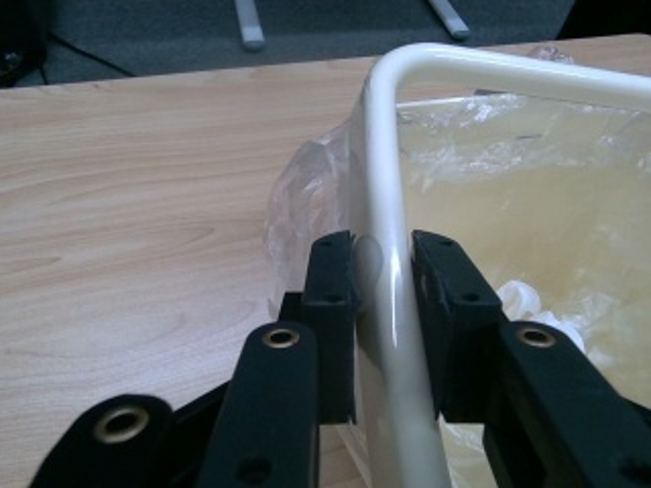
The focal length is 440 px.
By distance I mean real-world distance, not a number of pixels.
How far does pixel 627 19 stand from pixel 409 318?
4.311ft

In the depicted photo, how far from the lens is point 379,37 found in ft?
5.085

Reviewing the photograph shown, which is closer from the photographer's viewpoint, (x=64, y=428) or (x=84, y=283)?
(x=64, y=428)

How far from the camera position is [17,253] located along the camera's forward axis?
0.286 m

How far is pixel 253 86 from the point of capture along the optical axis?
15.41 inches

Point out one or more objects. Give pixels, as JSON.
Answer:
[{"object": "clear bag", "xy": [302, 192]}]

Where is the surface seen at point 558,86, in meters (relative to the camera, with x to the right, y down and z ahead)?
(0.096, -0.065, 0.178)

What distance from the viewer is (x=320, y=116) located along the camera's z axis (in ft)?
1.237

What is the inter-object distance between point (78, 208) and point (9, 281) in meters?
0.063

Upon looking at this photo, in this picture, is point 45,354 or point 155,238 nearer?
point 45,354

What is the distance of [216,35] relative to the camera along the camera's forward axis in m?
1.471

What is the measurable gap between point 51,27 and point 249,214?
1.530 m

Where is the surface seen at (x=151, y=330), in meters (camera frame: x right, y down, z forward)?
(-0.103, 0.052, 0.265)

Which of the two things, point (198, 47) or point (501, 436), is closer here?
point (501, 436)

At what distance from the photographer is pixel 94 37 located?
1.413 meters

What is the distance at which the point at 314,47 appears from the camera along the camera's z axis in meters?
1.482

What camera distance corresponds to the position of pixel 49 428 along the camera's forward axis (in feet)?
0.764

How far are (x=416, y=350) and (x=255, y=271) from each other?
0.696 ft
